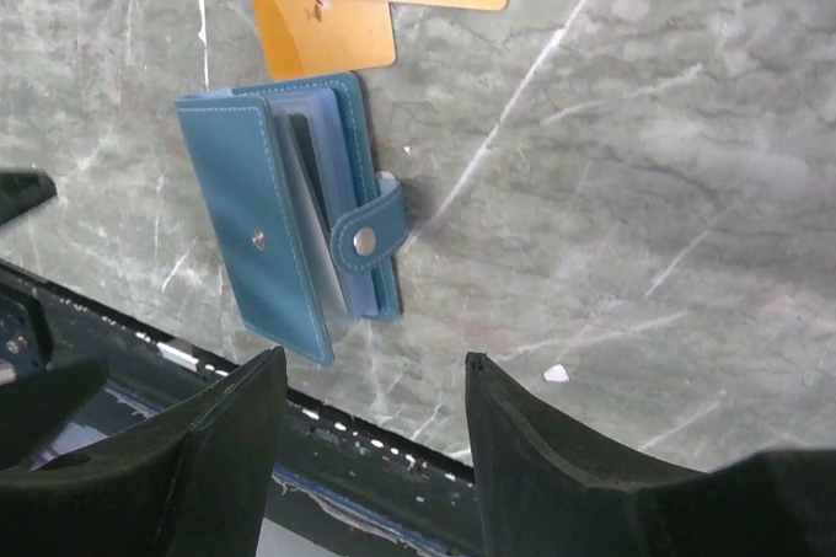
[INFO] the card holder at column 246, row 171 distance from lens: 19.0 centimetres
[INFO] the card holder sideways distance from gripper: 4.6 centimetres left
